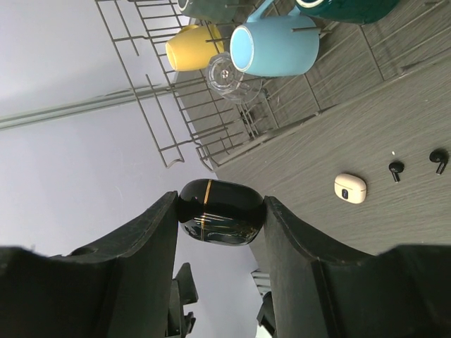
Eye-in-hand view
Verify: width of the charging case > 4 inches? Answer yes or no.
No
Okay, the black earbud seen at [395, 167] versus the charging case: which one's closer to the camera?
It's the black earbud.
